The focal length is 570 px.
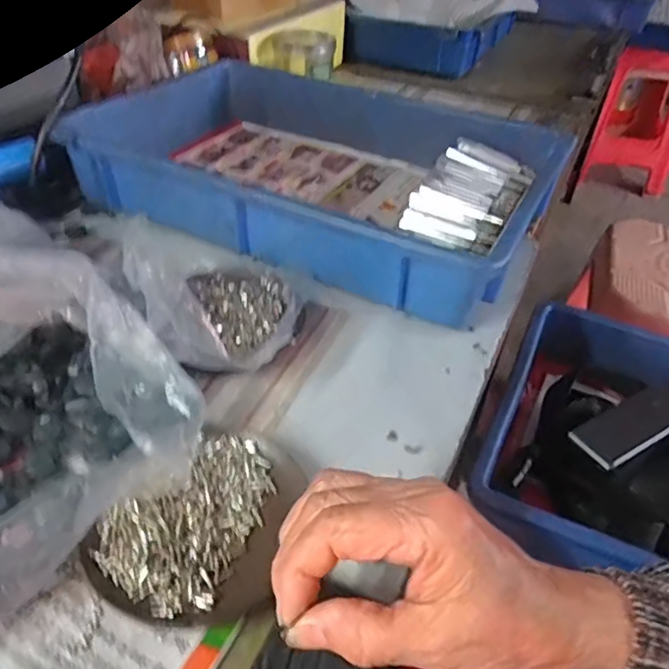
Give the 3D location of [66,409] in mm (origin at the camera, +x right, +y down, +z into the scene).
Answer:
(-167, 47, 354)

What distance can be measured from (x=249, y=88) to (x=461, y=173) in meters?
0.323

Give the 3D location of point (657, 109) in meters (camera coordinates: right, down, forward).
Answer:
(1.269, -0.885, 2.228)

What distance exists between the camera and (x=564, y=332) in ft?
2.067

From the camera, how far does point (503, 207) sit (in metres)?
0.526

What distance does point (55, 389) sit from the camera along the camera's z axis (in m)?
0.360

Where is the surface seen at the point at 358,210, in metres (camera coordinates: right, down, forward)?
(0.024, -0.127, 0.579)

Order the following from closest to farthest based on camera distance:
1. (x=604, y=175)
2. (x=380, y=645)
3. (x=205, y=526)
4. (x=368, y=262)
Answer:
(x=380, y=645), (x=205, y=526), (x=368, y=262), (x=604, y=175)

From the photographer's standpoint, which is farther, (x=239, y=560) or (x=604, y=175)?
(x=604, y=175)

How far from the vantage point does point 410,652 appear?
0.670 ft

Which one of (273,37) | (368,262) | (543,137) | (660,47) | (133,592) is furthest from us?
(660,47)

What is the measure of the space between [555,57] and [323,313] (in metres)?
1.119

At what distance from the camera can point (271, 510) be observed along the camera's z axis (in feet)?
1.004

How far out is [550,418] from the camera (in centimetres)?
56.7

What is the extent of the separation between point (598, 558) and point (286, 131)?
58.3cm

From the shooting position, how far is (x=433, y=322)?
17.79 inches

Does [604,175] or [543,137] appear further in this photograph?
[604,175]

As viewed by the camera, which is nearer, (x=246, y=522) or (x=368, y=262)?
(x=246, y=522)

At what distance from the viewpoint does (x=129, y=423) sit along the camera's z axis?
30.2cm

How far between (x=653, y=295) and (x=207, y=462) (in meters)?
0.722

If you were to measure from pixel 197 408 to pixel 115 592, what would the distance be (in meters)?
0.107

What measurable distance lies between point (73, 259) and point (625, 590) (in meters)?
0.337

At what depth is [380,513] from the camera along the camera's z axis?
8.29 inches
